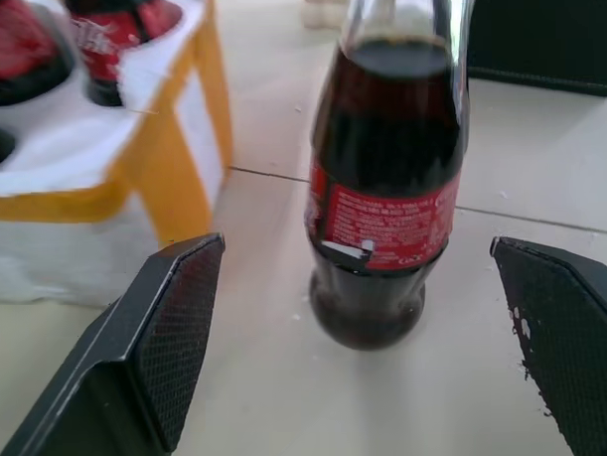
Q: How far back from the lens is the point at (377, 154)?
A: 4.5 in.
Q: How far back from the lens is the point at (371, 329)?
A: 7.6 in.
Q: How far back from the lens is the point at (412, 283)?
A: 6.3 in.
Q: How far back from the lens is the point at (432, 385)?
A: 7.2 in.
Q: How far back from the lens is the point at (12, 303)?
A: 8.4 in.
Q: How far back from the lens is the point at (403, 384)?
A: 7.3 in.
